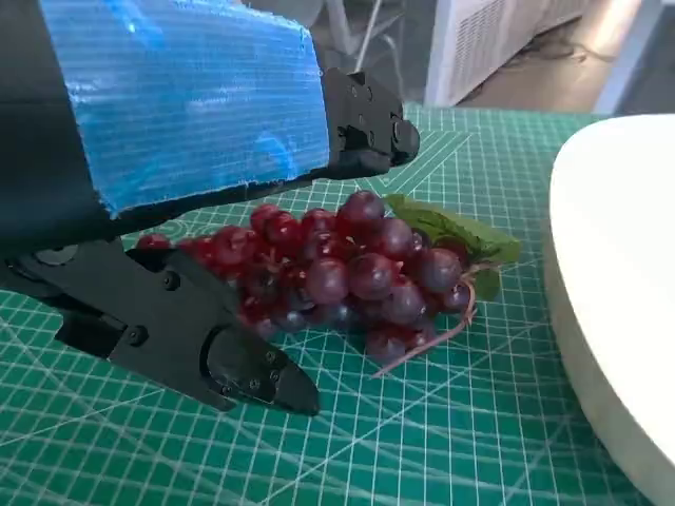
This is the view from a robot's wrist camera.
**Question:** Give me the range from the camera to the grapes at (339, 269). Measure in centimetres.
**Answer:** Roughly 15.7 centimetres.

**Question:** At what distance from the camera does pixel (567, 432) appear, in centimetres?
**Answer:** Around 16.3 centimetres.

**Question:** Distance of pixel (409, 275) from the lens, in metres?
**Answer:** Roughly 0.168 metres from the viewpoint.

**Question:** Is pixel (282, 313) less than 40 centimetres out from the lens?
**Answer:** yes

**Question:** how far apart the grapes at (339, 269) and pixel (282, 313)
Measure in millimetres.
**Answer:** Somewhere around 34 millimetres.

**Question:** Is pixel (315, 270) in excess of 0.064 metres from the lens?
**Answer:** yes

